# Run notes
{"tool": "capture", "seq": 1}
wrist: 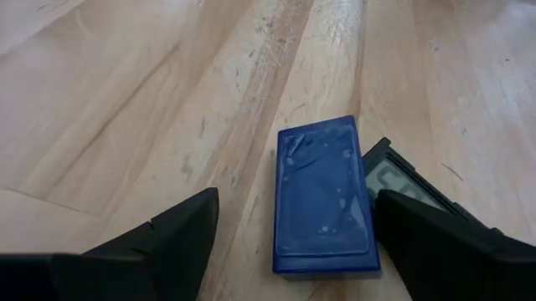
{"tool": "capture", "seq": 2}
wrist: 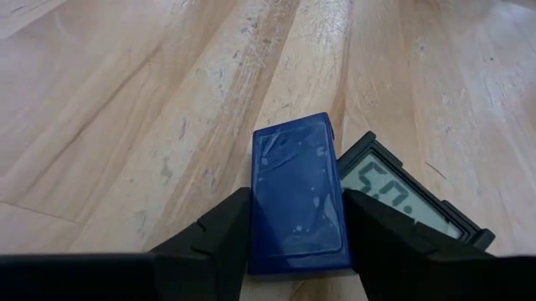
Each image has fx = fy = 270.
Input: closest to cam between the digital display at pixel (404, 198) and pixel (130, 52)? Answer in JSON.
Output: {"value": "digital display at pixel (404, 198)"}
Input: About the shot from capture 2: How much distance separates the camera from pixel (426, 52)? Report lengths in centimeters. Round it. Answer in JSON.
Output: {"value_cm": 22}
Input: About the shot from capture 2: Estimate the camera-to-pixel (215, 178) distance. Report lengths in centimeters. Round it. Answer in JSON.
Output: {"value_cm": 12}
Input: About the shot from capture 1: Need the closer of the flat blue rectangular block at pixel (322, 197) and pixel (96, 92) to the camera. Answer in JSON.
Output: {"value": "flat blue rectangular block at pixel (322, 197)"}
